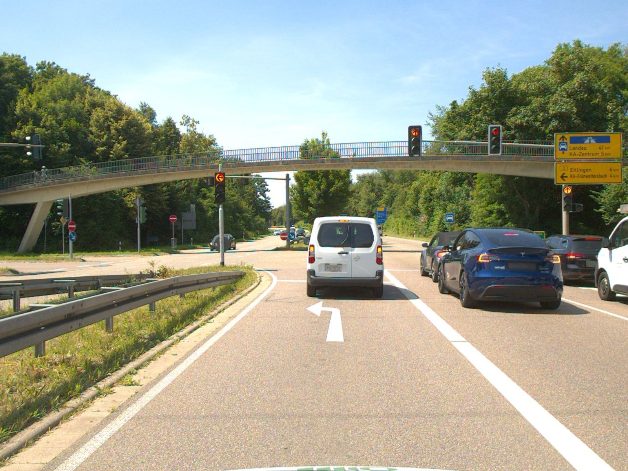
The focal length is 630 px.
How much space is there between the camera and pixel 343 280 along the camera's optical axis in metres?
14.2

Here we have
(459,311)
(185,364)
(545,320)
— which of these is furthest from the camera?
(459,311)

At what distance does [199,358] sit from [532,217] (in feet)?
144

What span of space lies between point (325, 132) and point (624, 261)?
54944mm

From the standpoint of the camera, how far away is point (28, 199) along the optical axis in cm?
5516

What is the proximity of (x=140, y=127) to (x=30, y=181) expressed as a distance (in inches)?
576

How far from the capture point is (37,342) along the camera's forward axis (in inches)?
228

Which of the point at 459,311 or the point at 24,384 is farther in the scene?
the point at 459,311

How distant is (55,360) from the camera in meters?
6.71

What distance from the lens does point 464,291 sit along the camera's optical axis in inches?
518

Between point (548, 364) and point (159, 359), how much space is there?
180 inches

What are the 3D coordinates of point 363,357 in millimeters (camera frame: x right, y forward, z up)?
(592, 7620, -1394)

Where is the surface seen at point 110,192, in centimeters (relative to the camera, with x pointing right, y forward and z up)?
(-2014, 6265, 402)

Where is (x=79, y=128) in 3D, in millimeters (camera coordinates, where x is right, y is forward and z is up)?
(-24352, 65598, 10585)

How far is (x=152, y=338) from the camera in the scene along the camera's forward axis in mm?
8519

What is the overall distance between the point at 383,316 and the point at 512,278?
8.93 ft

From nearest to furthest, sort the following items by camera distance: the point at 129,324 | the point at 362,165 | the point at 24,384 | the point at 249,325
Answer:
the point at 24,384, the point at 129,324, the point at 249,325, the point at 362,165

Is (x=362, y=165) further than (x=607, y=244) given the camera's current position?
Yes

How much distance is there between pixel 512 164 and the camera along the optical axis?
41.8m

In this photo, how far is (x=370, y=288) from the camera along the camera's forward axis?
579 inches

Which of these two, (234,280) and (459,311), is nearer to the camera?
(459,311)

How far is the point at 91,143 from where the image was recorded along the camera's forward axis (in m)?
66.0

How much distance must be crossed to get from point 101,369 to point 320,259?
813cm
